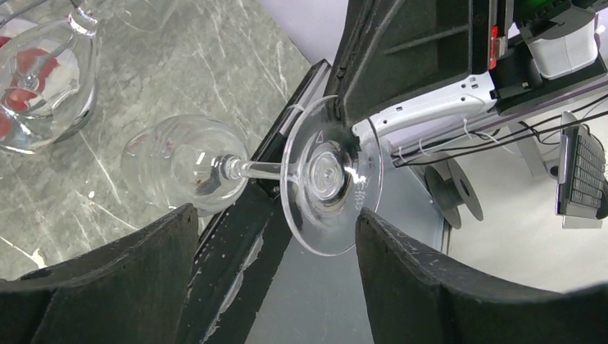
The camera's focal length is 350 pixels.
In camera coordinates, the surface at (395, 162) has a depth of 88.4 centimeters.
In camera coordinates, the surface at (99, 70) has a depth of 43.6 centimeters.
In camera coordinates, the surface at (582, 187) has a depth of 63.1 centimeters.
